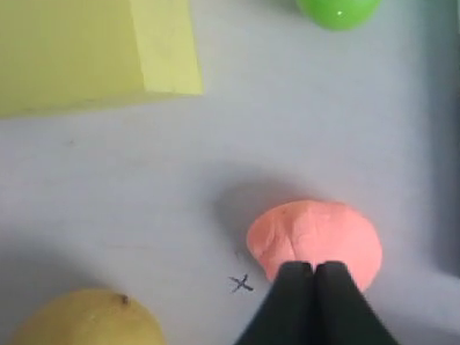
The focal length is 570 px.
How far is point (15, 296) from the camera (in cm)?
24.5
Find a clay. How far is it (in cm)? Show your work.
Pixel: (315, 234)
Edge pixels: (247, 234), (381, 249)
Size in the image = sqrt((381 - 247)^2 + (249 - 234)^2) = 135 px
Physical size: about 5.1 cm
Distance = focal length * physical size / size in the image = 570 * 5.1 / 135 = 21.5 cm
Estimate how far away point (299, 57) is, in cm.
22.3
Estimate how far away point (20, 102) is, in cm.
17.4
